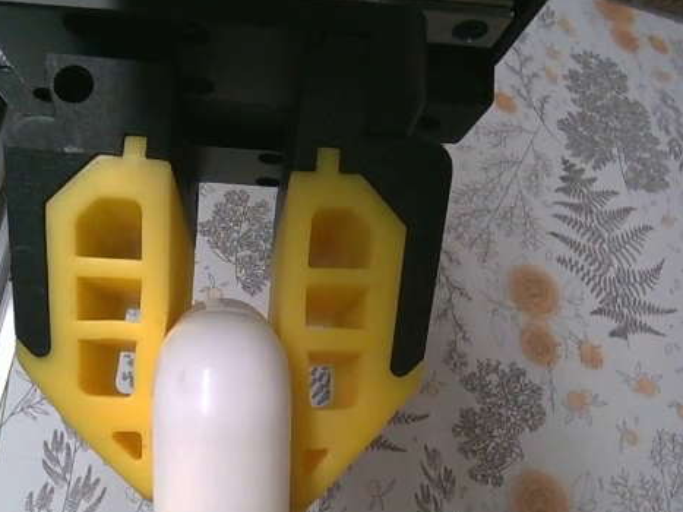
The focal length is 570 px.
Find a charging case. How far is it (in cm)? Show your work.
Location: (220, 495)
Edge pixels: (154, 486), (289, 481)
Size in the image = sqrt((289 - 154)**2 + (486 - 481)**2) = 135 px
Physical size ~ 2.0 cm
Distance from the camera = focal length * physical size / size in the image = 570 * 2.0 / 135 = 8.4 cm
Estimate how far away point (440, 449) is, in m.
0.335
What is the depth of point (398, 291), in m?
0.095
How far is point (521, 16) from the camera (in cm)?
9.6
